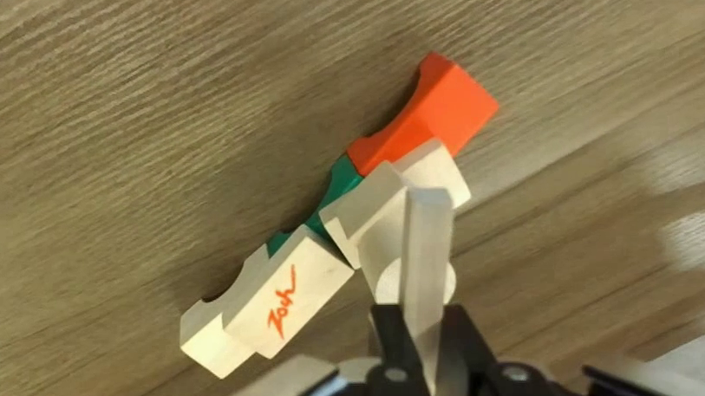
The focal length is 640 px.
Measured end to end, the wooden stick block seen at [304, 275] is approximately 62 millimetres.
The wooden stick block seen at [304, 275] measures 32 millimetres across.
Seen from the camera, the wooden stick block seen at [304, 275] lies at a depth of 279 millimetres.
